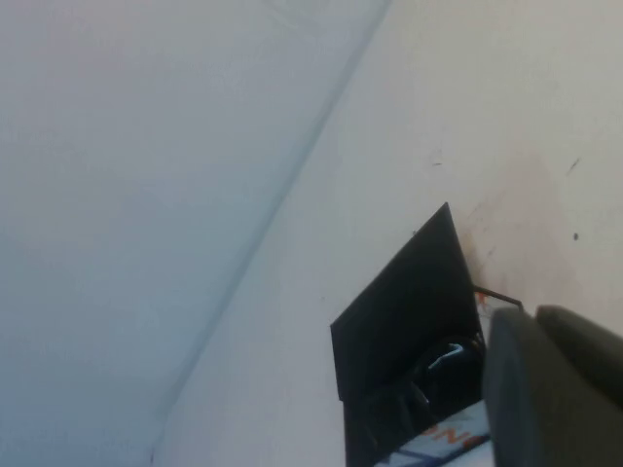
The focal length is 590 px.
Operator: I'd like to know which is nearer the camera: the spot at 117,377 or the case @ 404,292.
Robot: case @ 404,292
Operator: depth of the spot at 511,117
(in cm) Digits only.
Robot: 43.4
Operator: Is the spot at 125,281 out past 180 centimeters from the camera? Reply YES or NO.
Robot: NO
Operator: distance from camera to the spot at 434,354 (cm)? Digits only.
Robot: 37.1
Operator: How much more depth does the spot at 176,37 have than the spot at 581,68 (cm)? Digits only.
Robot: 32.5
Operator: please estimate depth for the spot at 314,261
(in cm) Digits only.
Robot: 72.5
